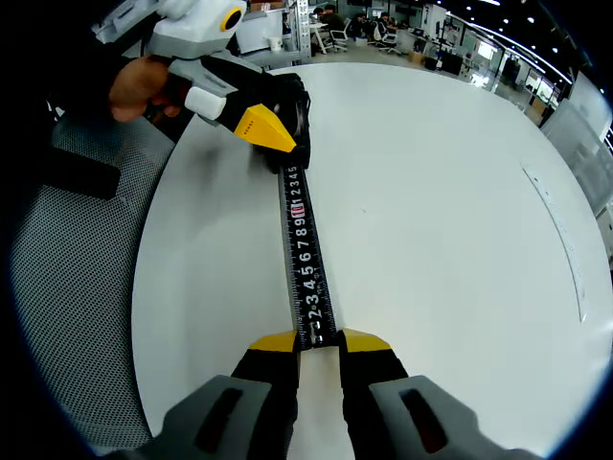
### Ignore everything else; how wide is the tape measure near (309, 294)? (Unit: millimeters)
24 mm

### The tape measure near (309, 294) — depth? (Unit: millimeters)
124 mm

